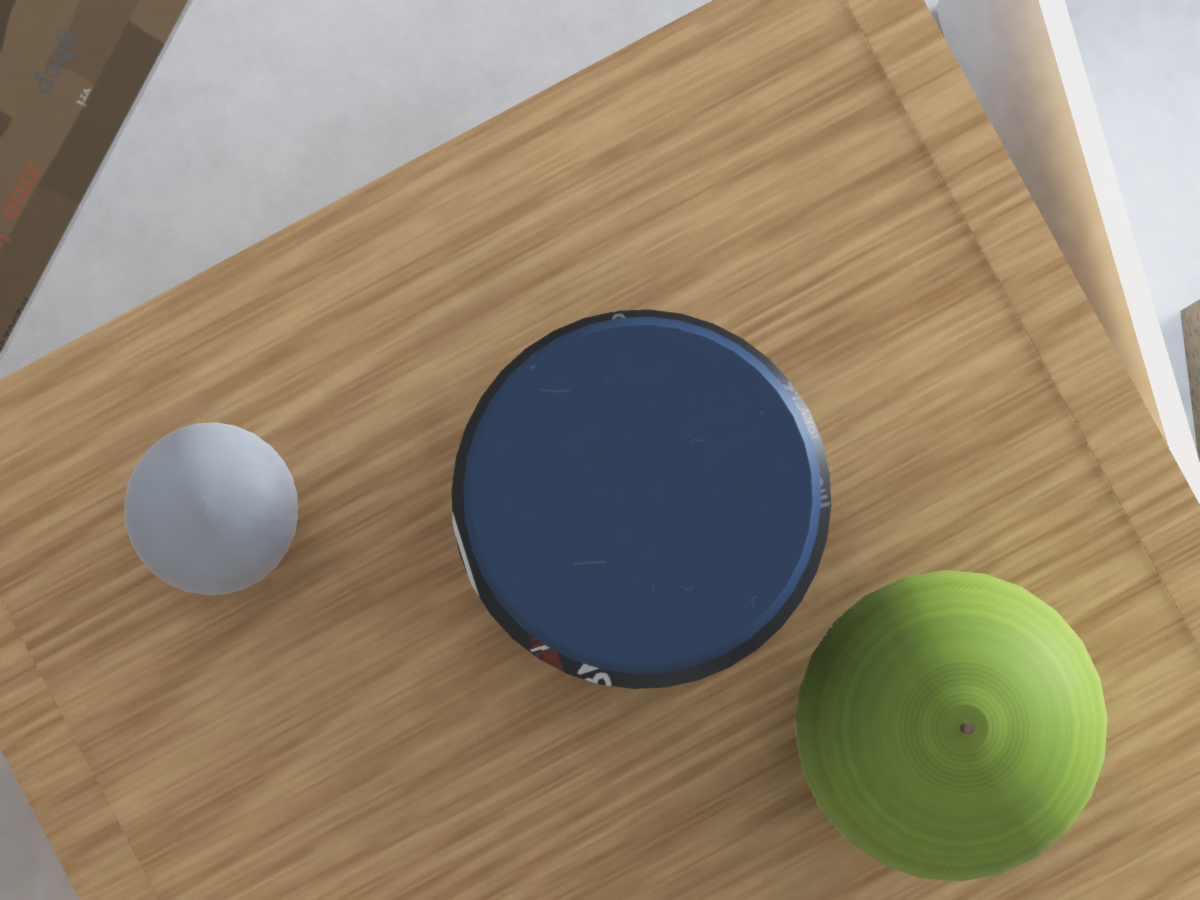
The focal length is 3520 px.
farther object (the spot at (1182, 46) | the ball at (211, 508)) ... The spot at (1182, 46)
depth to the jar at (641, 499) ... 0.78 metres
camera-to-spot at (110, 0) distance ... 2.11 metres
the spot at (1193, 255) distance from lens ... 1.30 metres
